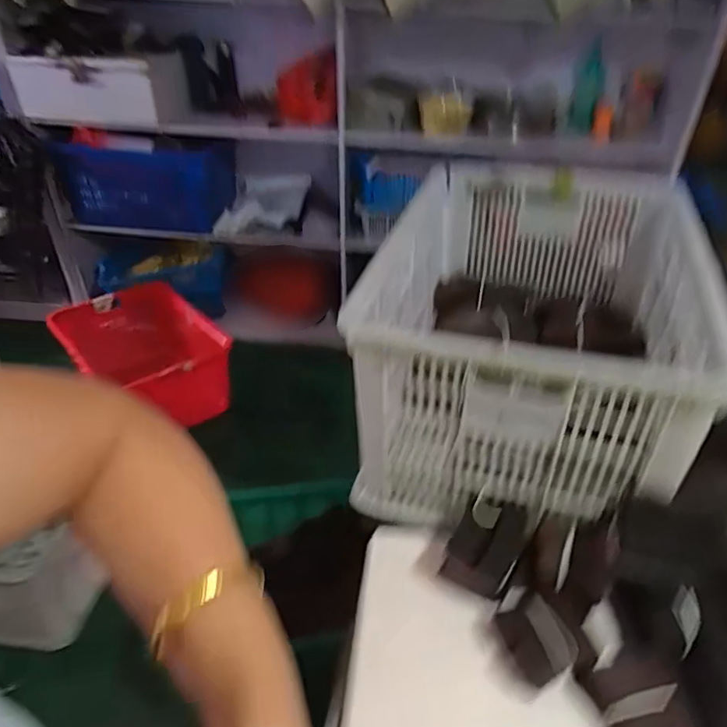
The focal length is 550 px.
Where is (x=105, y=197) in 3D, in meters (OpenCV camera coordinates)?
(-1.012, -0.651, 2.200)

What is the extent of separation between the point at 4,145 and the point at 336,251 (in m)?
1.287

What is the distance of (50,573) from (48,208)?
1.584 meters

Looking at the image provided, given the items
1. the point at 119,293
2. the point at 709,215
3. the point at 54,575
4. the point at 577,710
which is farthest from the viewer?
the point at 119,293

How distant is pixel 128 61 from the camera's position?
6.357ft

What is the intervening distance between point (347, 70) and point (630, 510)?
1.692m

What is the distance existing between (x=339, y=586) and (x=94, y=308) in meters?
1.639

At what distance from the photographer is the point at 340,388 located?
2.390m

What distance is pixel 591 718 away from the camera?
54.7cm

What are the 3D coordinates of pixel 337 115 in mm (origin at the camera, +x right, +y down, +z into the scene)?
(-98, -933, 2087)

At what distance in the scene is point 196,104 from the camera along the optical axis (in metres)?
2.239

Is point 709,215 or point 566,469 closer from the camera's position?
point 566,469

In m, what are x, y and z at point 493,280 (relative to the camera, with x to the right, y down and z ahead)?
(0.275, -0.174, 1.148)

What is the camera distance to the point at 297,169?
2.291 metres

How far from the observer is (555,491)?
2.142 feet

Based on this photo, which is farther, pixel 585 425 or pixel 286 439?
pixel 286 439

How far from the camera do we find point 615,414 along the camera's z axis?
22.43 inches

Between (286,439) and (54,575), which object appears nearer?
(54,575)

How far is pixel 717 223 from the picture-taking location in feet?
5.666

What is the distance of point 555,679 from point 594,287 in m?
0.779

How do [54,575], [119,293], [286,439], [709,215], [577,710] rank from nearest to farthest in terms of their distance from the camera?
1. [577,710]
2. [54,575]
3. [709,215]
4. [119,293]
5. [286,439]

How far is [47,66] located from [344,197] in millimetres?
1115

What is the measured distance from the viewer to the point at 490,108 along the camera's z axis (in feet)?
6.870
